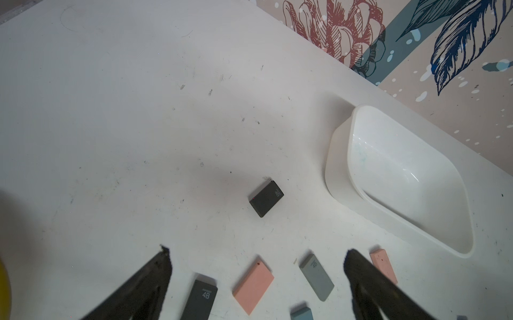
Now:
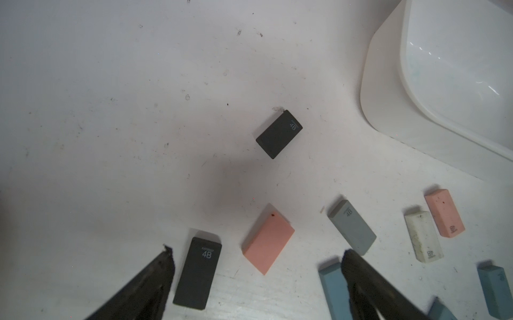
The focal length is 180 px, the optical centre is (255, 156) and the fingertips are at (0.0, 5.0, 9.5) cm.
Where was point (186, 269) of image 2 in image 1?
[188, 307]
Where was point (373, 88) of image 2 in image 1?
[332, 172]
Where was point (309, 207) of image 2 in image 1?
[285, 258]
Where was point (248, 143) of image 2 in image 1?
[243, 204]
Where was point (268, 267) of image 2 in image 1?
[252, 308]
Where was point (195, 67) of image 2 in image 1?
[209, 142]
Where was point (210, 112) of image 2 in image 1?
[218, 177]
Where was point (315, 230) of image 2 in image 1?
[289, 278]
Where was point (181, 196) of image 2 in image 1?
[189, 243]
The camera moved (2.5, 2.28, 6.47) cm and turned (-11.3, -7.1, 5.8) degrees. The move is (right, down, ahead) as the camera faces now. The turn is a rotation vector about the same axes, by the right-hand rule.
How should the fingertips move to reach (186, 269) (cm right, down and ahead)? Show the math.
Match in image 1: (188, 307)
Lens distortion: small
With the camera's turn undone = (188, 307) rotated by (11.3, 7.1, -5.8) degrees = (231, 255)
Parallax in x = 231 − 186 = 45 px
Pixels from centre = 231 − 255 = -24 px
Depth = (focal length × move right − pixels from centre × move ahead) / parallax = (180 × 2.5 − (-24) × 6.47) / 45 = (450 − (-155.28)) / 45 = 605.28 / 45 = 13.5 cm
Right of the camera ≈ -5.1 cm
Down from the camera ≈ 8.0 cm
Offset = (right, down, depth) − fingertips = (-5.1, 8.0, 13.5) − (0.0, 5.0, 9.5) = (-5.1, 3.0, 4.0) cm
If I closed now, would that point be between the fingertips? no
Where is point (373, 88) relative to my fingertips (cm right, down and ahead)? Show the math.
Match in image 1: (332, 172)
Lens distortion: small, but non-square pixels can throw off triangulation
Depth by eye ≈ 18.2 cm
Right of the camera ≈ 12.0 cm
Down from the camera ≈ -6.4 cm
Offset = (right, down, depth) − fingertips = (12.0, -6.4, 18.2) − (0.0, 5.0, 9.5) = (12.0, -11.4, 8.7) cm
If I closed now, would that point be between the fingertips? no
